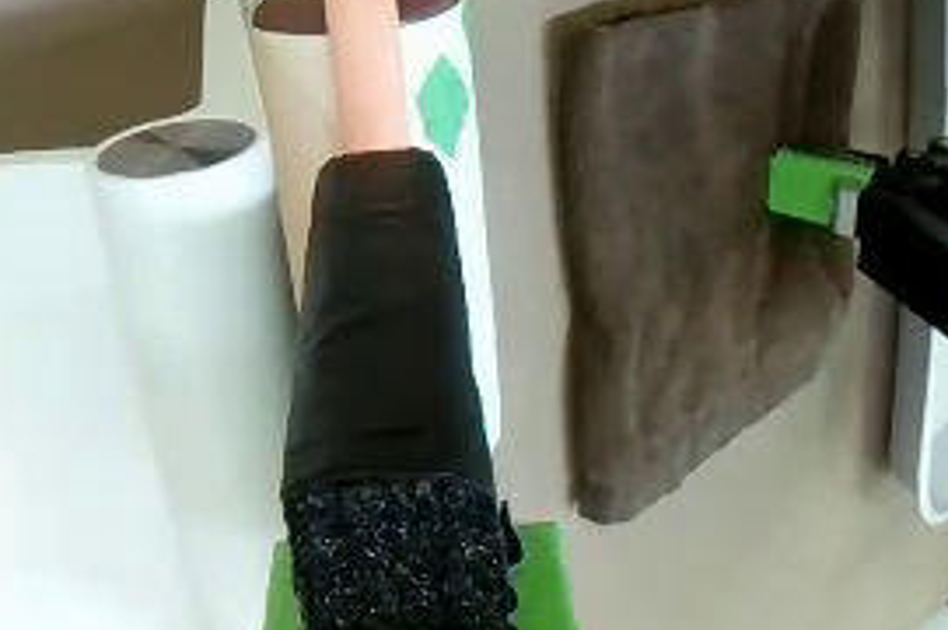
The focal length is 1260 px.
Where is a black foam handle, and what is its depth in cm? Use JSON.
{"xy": [386, 404], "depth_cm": 12.1}
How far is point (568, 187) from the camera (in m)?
0.353
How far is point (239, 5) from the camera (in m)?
0.256
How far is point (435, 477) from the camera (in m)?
0.111
